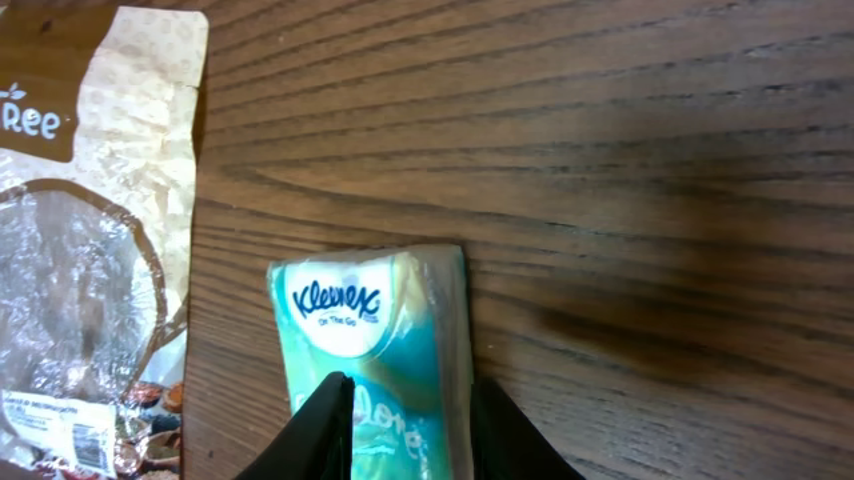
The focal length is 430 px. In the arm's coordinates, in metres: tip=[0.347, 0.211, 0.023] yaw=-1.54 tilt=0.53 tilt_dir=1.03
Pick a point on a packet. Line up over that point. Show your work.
Packet: pixel (368, 306)
Spot straight below the gripper: (432, 386)
Gap right in the picture: about -0.014 m
Gap up in the picture: about 0.017 m
Picture right, in the arm's axes = (cos(yaw), sin(yaw)) = (cos(-1.54), sin(-1.54)) = (0.031, -1.000)
Picture up, in the arm's axes = (-sin(yaw), cos(yaw)) = (1.000, 0.031)
Move = gap right * picture right + gap up * picture up = -0.014 * (0.031, -1.000) + 0.017 * (1.000, 0.031) = (0.017, 0.015) m
Target = tip + move = (0.347, 0.211) + (0.017, 0.015) = (0.364, 0.226) m
Length of the move = sqrt(0.017^2 + 0.015^2) = 0.023 m
Lined up before moving (within 0.02 m)? 0.023 >= 0.02, so no
